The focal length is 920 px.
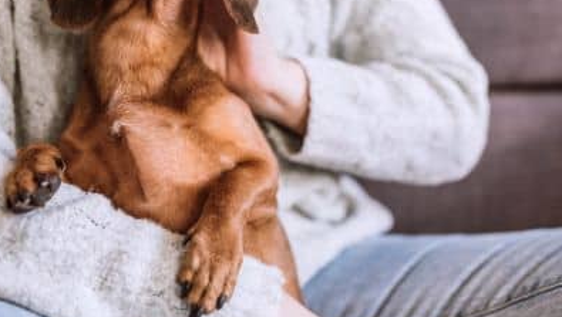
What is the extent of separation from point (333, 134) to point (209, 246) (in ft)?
0.94

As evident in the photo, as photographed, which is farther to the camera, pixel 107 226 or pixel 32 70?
pixel 32 70

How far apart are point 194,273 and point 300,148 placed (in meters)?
0.32

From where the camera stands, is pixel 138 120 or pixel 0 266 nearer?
pixel 0 266

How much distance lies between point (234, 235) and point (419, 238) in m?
0.38

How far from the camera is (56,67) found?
991 mm

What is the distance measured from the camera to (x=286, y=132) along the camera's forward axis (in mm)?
1085

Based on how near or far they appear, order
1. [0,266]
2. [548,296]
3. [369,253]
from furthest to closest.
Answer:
[369,253] > [548,296] > [0,266]

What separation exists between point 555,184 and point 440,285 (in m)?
0.78

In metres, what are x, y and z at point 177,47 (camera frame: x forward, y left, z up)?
(0.98, 0.11, 0.12)

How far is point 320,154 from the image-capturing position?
3.47 feet

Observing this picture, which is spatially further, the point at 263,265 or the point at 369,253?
the point at 369,253

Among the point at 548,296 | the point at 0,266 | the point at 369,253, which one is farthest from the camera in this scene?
the point at 369,253

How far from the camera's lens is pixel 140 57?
0.96 m

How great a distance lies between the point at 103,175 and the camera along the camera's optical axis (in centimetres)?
91

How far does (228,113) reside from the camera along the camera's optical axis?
37.3 inches

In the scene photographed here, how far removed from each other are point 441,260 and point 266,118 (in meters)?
0.26

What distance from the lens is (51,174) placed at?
810 millimetres

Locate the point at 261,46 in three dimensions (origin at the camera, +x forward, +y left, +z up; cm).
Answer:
(98, 2, 12)

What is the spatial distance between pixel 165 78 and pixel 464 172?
41 cm

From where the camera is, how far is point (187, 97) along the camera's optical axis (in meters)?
0.95

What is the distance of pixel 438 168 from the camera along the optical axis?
1.12 meters

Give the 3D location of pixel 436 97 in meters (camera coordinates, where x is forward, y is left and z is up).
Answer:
(1.09, -0.18, 0.07)
